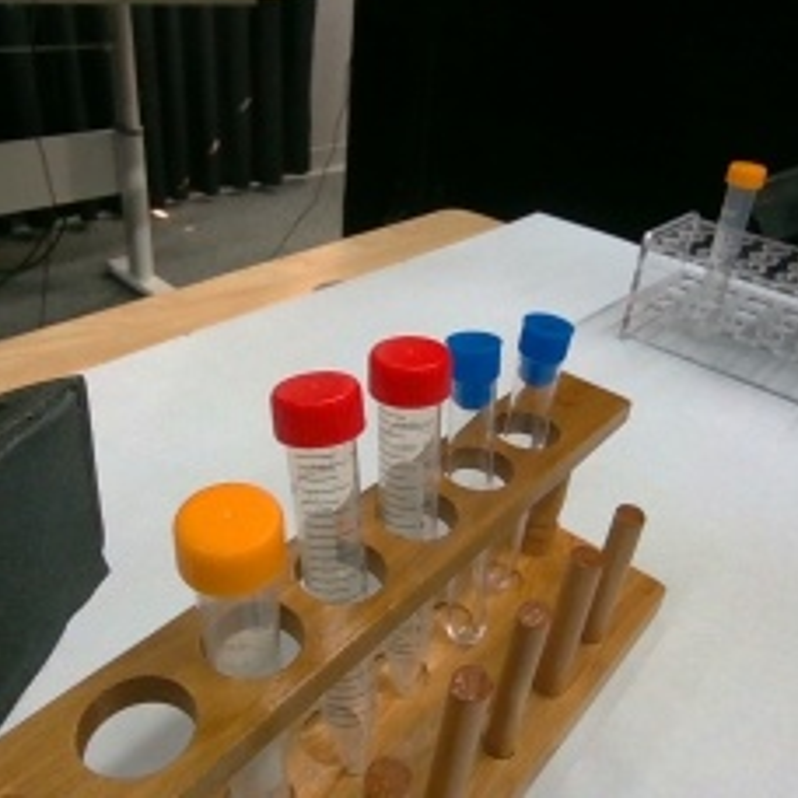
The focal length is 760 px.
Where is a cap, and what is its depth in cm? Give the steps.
Pixel: (232, 519)
Edges: (231, 484), (231, 596)
Apparent span = 596 - 484 = 112 px
Physical span ≈ 2.4 cm
Distance from the camera = focal length · physical span / apparent span = 760 · 2.4 / 112 = 16.3 cm
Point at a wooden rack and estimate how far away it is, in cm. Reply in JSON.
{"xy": [29, 764], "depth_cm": 14.0}
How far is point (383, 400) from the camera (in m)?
0.188
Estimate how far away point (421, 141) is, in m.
1.602
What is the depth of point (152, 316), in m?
0.526
